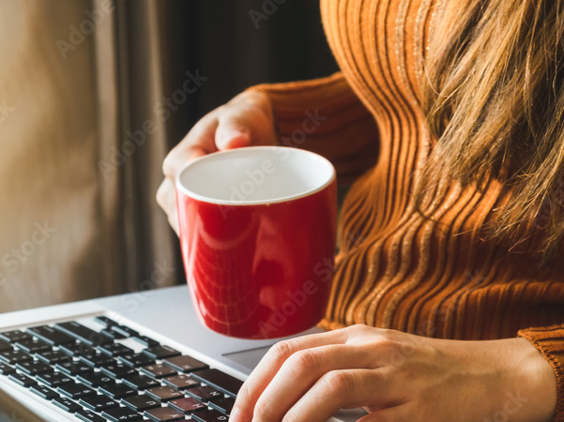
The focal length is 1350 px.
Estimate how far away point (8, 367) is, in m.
0.746
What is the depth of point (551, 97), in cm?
71.9
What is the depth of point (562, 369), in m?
0.675
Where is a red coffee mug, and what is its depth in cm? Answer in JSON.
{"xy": [259, 239], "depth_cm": 69.2}
